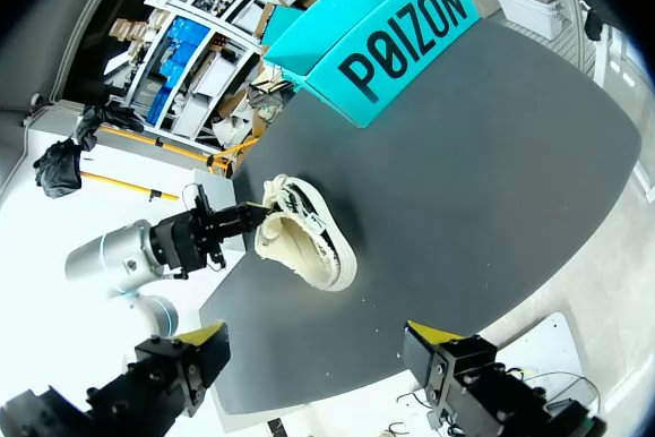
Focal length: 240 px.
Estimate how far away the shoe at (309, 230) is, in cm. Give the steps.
True span ≈ 12.9 cm
Endpoints: (288, 268), (325, 203)
Span in pixels = √((325 - 288)² + (268 - 203)²) = 75 px
Distance = focal length · true span / span in pixels = 240 · 12.9 / 75 = 41.3 cm
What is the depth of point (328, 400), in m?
1.21
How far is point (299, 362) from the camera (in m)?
0.41
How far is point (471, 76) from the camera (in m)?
0.26
